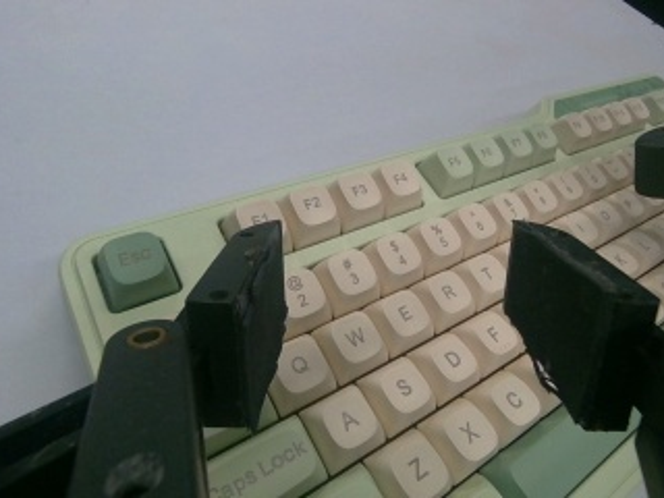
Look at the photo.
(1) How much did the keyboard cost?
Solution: Can't tell from the photo.
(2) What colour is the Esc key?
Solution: Dark green.
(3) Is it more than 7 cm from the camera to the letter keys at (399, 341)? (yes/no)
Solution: yes
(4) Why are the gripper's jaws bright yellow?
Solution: The gripper's jaws are not bright yellow; they are black.
